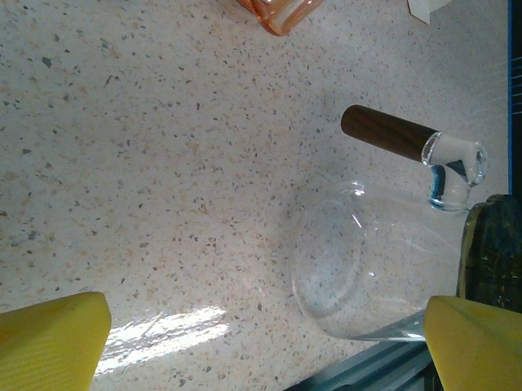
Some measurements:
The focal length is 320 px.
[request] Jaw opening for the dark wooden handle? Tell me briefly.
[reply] Looks like 2.0 cm.
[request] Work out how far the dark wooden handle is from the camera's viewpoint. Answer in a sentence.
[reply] Its depth is about 18.6 cm.
